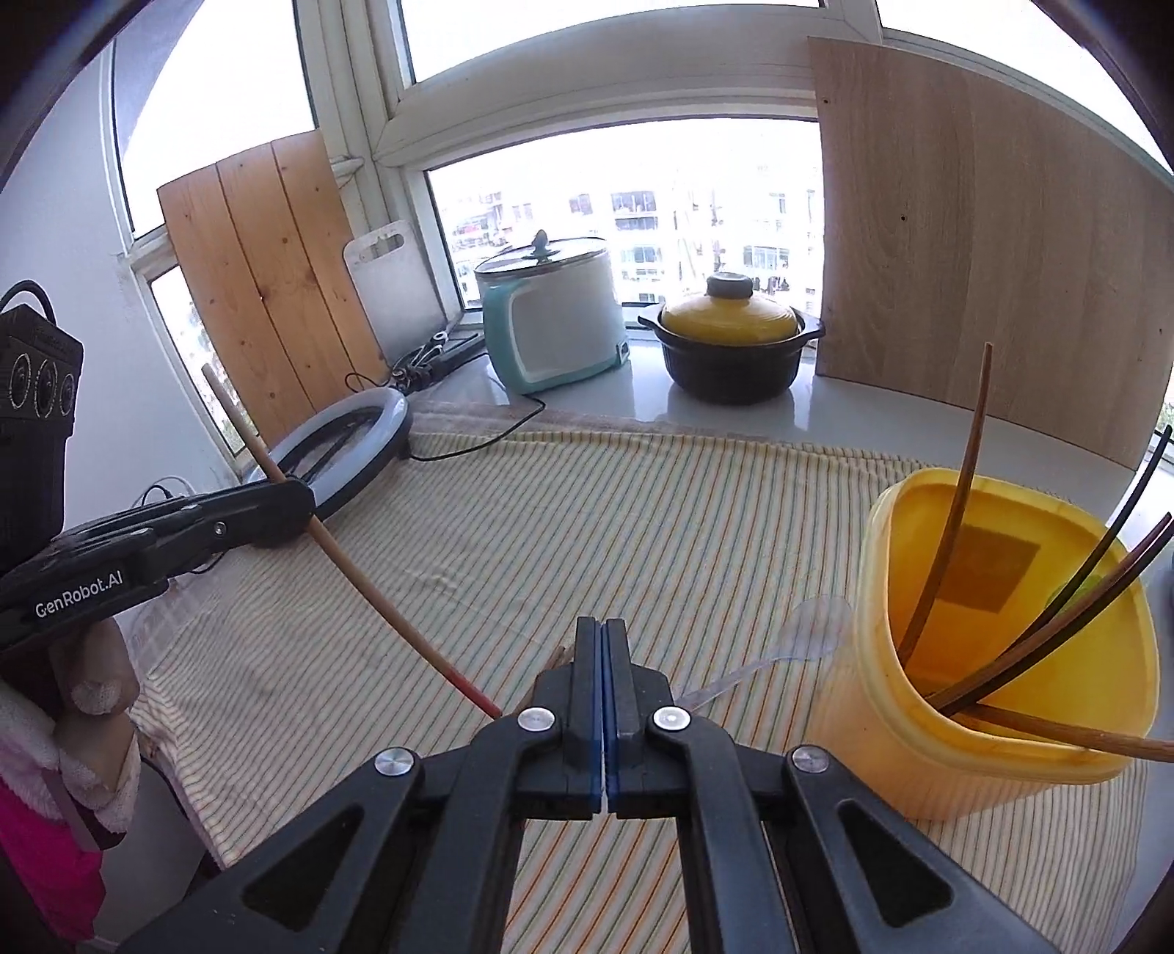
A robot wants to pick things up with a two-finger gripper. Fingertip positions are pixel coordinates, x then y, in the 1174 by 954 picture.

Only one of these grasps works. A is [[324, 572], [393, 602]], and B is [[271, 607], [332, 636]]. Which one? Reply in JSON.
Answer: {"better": "A", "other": "misses"}

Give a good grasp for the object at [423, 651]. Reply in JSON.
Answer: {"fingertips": [[334, 620], [394, 552]]}

